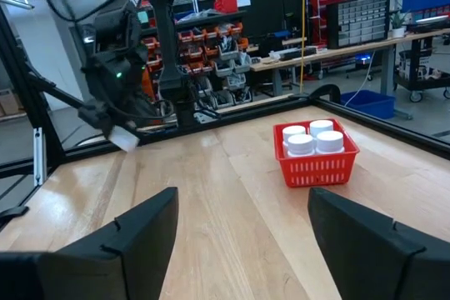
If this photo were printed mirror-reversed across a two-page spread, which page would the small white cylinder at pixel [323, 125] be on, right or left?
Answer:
left
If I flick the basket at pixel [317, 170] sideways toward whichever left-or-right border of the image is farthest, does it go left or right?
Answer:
left
